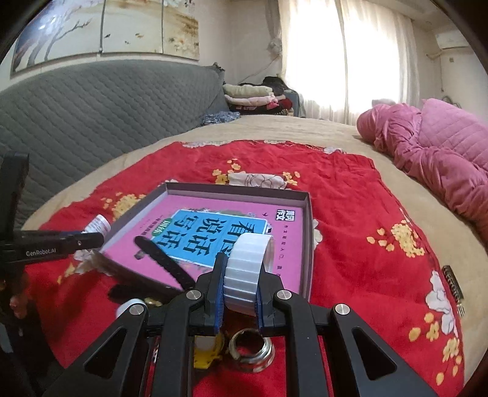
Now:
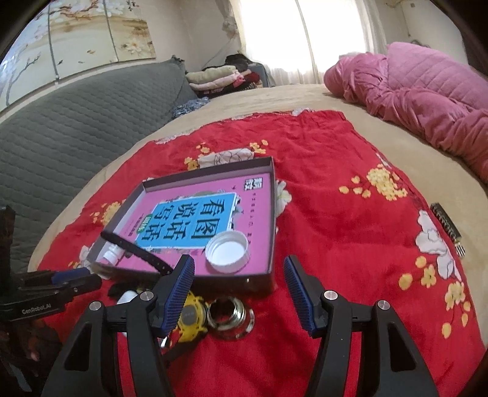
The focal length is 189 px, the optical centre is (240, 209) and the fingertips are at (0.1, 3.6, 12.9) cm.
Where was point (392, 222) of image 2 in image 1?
[409, 278]
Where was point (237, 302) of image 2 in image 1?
[265, 338]
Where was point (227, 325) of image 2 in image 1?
[252, 359]
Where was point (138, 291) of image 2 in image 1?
[146, 300]
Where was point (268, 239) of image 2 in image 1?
[299, 275]
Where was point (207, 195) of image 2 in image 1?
[236, 216]
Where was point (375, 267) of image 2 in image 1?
[390, 317]
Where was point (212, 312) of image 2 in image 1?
[236, 343]
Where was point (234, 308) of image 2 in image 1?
[263, 343]
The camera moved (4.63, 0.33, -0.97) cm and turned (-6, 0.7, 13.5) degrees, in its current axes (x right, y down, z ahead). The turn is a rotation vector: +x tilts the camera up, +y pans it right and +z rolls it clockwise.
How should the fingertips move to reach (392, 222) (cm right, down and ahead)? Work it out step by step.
In image 1: (409, 278)
Lens distortion: too large to triangulate
Estimated depth: about 18.8 cm
Right of the camera: about 20.1 cm
Down from the camera: about 1.7 cm
From the fingertips = (right, down, depth) - fingertips = (20.1, 1.7, 18.8) - (0.1, 3.6, 12.9) = (20.0, -1.9, 5.9) cm
Is that point where the fingertips would close? no
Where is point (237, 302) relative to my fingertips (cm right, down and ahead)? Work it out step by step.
In image 1: (265, 338)
Lens distortion: too large to triangulate
Estimated depth: about 15.6 cm
Right of the camera: about -0.3 cm
Down from the camera: about 8.4 cm
From the fingertips = (right, down, depth) - fingertips = (-0.3, 8.4, 15.6) - (0.1, 3.6, 12.9) = (-0.4, 4.8, 2.7) cm
Is that point where the fingertips would close? no
